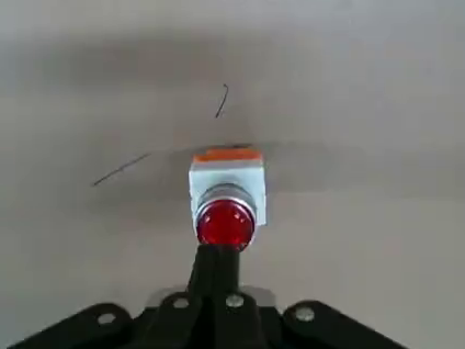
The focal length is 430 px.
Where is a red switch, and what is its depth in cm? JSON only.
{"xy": [226, 212], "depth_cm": 18.4}
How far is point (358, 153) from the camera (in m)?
0.253
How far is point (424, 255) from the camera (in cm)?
26.9
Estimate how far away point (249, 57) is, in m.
0.240
